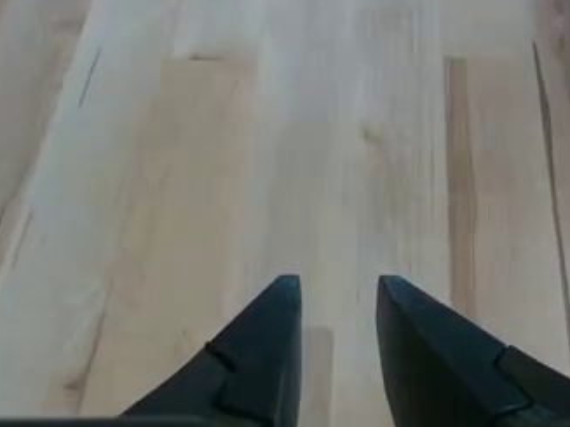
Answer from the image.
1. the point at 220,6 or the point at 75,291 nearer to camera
the point at 75,291
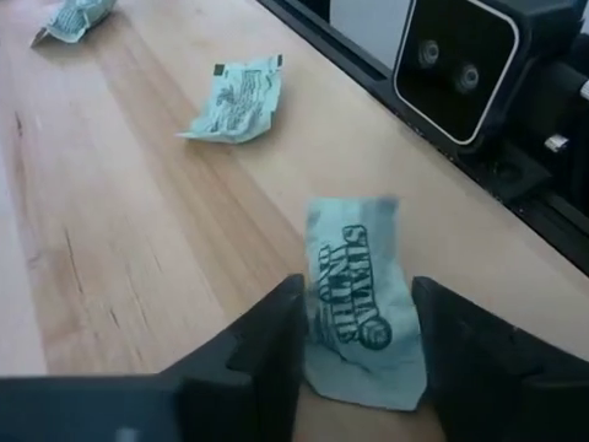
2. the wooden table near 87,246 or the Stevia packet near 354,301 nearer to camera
the Stevia packet
